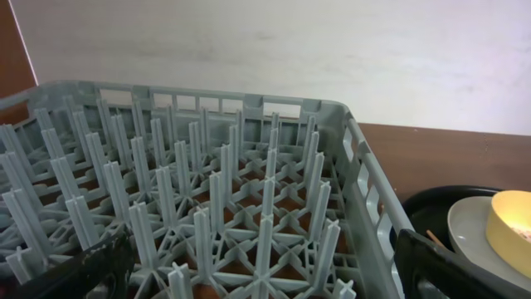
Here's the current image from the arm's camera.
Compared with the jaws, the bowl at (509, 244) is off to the right.
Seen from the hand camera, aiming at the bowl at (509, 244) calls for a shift down.
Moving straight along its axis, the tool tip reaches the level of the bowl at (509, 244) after 14 centimeters.
